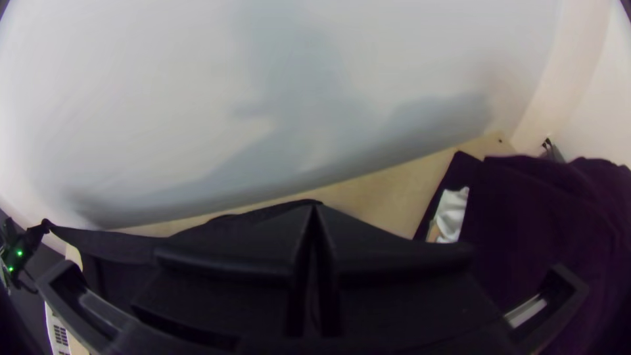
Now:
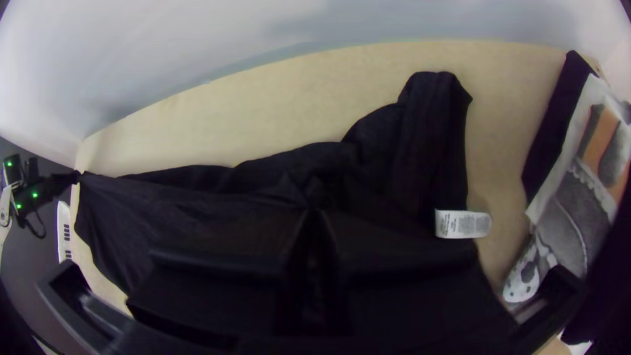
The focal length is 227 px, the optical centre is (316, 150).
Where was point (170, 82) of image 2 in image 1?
[161, 208]
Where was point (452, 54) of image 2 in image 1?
[351, 191]
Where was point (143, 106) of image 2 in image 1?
[137, 220]
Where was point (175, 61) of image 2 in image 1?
[166, 196]
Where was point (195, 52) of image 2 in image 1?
[181, 192]
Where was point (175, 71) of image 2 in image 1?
[166, 202]
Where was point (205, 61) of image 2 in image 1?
[188, 198]
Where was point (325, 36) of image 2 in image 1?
[270, 182]
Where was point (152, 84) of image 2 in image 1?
[146, 207]
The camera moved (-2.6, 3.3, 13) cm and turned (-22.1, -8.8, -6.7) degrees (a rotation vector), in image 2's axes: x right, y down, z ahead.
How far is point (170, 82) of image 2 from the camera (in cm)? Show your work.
Same point in image 1: (161, 208)
Lens distortion: too large to triangulate
Estimated depth ≈ 27.6 cm
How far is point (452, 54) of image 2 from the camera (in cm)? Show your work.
Same point in image 1: (351, 191)
Lens distortion: too large to triangulate
Estimated depth ≈ 15.8 cm
